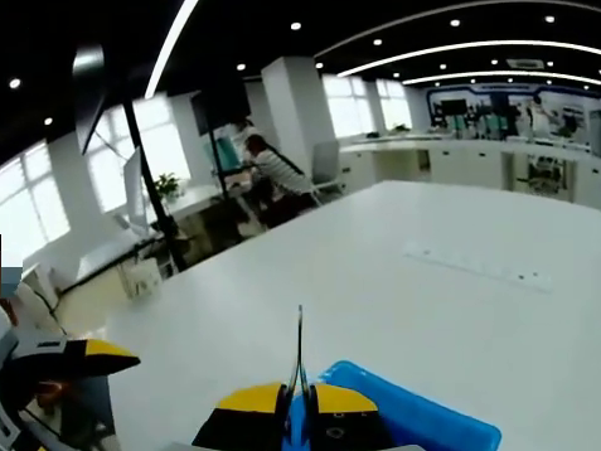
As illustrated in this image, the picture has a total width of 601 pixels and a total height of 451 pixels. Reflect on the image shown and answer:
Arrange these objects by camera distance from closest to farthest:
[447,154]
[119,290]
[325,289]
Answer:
[325,289]
[447,154]
[119,290]

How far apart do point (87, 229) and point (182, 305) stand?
12.828 ft

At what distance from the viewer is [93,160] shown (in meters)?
3.053

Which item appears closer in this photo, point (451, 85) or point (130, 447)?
point (130, 447)

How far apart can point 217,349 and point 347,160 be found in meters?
3.263

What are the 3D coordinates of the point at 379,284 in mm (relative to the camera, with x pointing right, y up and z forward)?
(133, -96, 424)

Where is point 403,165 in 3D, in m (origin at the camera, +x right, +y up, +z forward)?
(1.404, 0.842, 3.398)

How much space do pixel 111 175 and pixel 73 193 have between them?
2.230ft

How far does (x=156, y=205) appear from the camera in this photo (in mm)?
780

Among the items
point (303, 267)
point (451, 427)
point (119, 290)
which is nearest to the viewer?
point (451, 427)

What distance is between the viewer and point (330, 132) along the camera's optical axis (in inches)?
163.98

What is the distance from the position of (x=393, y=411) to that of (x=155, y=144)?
443.4 cm

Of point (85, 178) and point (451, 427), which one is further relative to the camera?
point (85, 178)

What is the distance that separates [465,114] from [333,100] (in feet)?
8.748

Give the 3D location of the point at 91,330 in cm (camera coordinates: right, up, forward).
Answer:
(-199.5, -93.4, 180.3)

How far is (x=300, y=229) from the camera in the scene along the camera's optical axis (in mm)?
767

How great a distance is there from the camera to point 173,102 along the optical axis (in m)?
3.716

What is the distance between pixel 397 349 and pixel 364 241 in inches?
13.24

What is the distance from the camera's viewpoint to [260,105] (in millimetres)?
4429

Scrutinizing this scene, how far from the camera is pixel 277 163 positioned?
6.871 feet

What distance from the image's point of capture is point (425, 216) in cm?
67.1

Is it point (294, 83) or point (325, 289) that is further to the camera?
point (294, 83)

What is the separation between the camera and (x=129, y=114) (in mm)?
679
